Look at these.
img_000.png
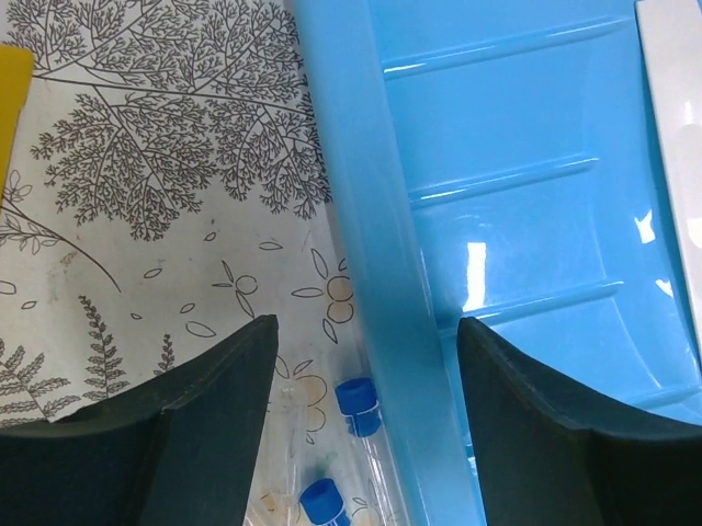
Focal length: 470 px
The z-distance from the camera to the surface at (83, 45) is 0.151 m.
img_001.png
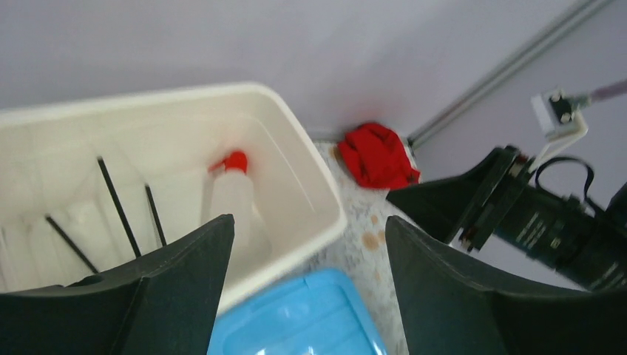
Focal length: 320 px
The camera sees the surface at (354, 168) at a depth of 0.675 m.
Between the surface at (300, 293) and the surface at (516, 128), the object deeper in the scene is the surface at (516, 128).
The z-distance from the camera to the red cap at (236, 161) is 0.504 m.
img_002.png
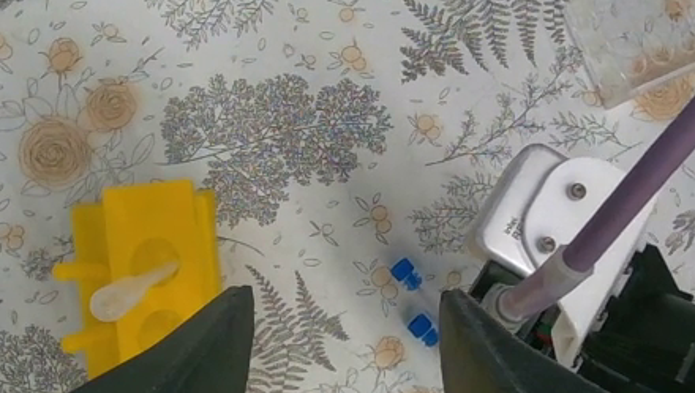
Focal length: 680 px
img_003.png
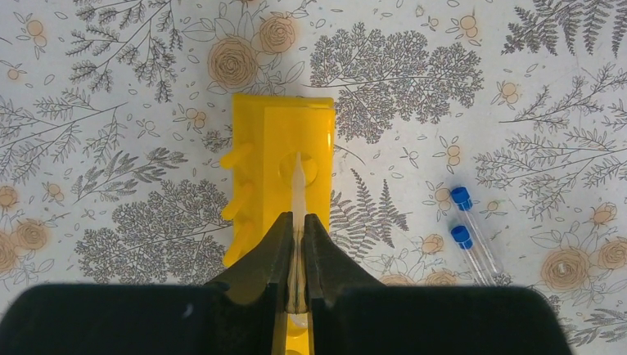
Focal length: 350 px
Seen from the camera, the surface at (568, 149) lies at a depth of 0.280 m.
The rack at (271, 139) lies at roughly 0.191 m from the camera.
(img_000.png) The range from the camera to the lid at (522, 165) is 0.150 m.
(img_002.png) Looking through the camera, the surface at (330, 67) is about 0.404 m away.
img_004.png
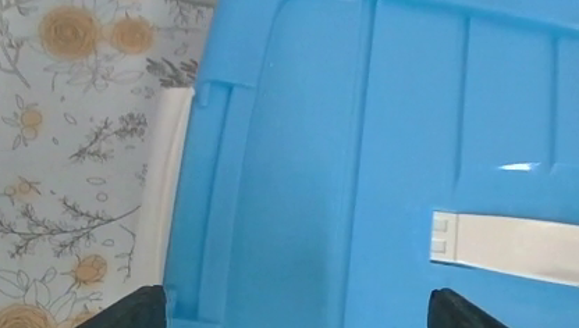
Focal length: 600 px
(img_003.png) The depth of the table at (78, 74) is 0.274 m.
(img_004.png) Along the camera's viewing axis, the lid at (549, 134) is 0.250 m out.
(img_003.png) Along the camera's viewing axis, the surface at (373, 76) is 0.270 m out.
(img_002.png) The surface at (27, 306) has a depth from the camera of 0.374 m.
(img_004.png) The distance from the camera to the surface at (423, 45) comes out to 0.250 m.
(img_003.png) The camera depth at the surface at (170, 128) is 0.282 m.
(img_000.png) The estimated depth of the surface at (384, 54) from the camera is 0.148 m.
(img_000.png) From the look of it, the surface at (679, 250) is 0.149 m from the camera.
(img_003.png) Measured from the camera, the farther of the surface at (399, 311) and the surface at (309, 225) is the surface at (309, 225).
